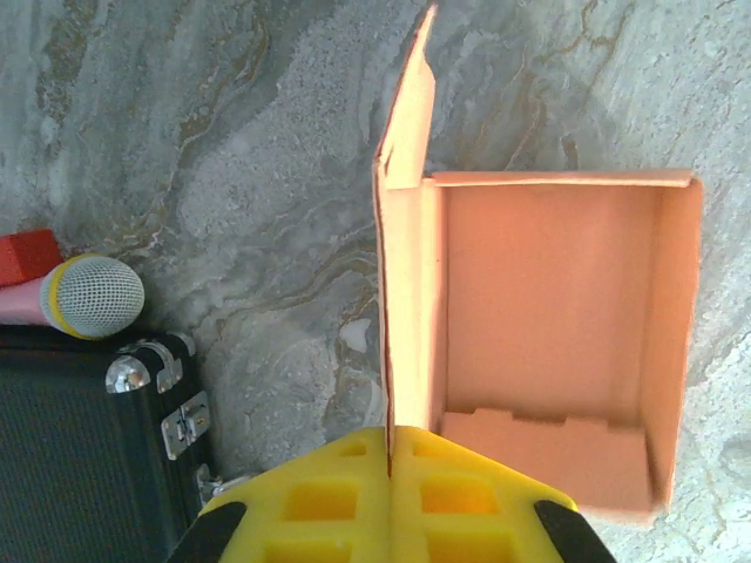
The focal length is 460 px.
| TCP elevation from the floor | 16.6 centimetres |
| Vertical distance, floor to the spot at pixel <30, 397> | 6.7 centimetres |
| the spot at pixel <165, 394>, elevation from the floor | 4.4 centimetres |
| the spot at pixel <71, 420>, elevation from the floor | 6.7 centimetres |
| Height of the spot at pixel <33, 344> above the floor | 4.6 centimetres |
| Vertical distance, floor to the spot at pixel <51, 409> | 6.7 centimetres |
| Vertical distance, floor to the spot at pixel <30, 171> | 0.0 centimetres |
